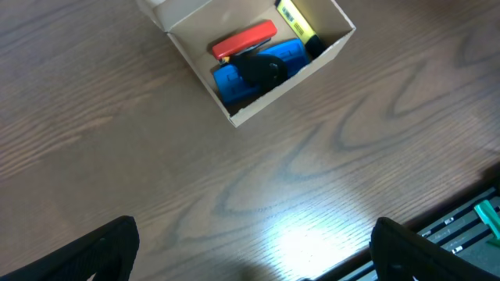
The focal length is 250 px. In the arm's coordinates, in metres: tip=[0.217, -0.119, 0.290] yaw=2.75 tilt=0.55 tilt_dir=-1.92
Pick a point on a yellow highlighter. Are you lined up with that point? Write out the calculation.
Yellow highlighter: pixel (295, 20)
Spot straight below the gripper: (255, 180)
Gap right in the image: about 0.060 m
Gap up in the image: about 0.247 m
Image right, in the arm's axes = (cos(yaw), sin(yaw)) = (cos(2.75), sin(2.75)) = (-0.924, 0.382)
Image up, in the arm's axes = (-sin(yaw), cos(yaw)) = (-0.382, -0.924)
Move = gap right * image right + gap up * image up = 0.060 * (-0.924, 0.382) + 0.247 * (-0.382, -0.924) = (-0.150, -0.205) m
Target = tip + move = (0.217, -0.119) + (-0.150, -0.205) = (0.067, -0.324) m
Length of the move = sqrt((-0.150)^2 + (-0.205)^2) = 0.254 m
Lined up (within 0.02 m)? 0.254 >= 0.02, so no
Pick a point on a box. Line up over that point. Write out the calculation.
Box: pixel (198, 22)
Spot straight below the gripper: (255, 180)
Gap right in the image: about -0.077 m
Gap up in the image: about 0.214 m
Image right, in the arm's axes = (cos(yaw), sin(yaw)) = (cos(2.75), sin(2.75)) = (-0.924, 0.382)
Image up, in the arm's axes = (-sin(yaw), cos(yaw)) = (-0.382, -0.924)
Move = gap right * image right + gap up * image up = -0.077 * (-0.924, 0.382) + 0.214 * (-0.382, -0.924) = (-0.011, -0.227) m
Target = tip + move = (0.217, -0.119) + (-0.011, -0.227) = (0.206, -0.346) m
Length of the move = sqrt((-0.011)^2 + (-0.227)^2) = 0.227 m
Lined up to begin with (within 0.02 m)? 0.227 >= 0.02, so no
